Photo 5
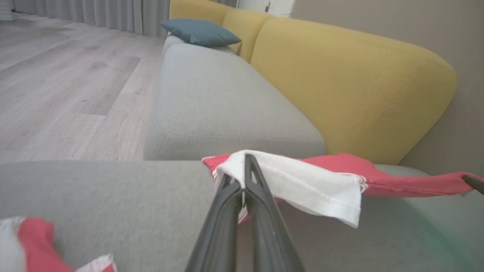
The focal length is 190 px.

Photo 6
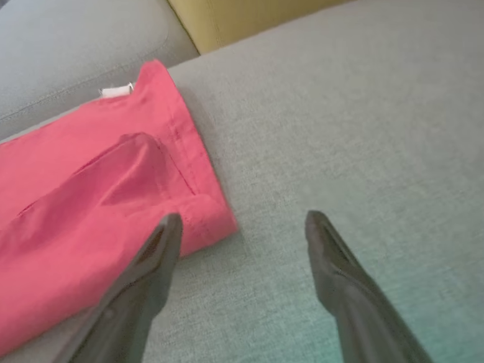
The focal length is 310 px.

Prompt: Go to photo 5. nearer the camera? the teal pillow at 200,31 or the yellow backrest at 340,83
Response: yellow backrest

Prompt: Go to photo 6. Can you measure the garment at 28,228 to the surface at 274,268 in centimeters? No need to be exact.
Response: 14

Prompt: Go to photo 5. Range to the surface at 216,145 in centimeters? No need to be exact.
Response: 47

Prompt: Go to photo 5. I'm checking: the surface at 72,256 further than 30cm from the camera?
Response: no

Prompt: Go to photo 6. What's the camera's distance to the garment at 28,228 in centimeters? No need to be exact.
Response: 17

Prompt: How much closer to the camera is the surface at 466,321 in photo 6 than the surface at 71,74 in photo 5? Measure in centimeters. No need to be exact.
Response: 110

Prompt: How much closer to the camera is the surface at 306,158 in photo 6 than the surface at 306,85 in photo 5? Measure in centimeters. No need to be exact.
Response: 61

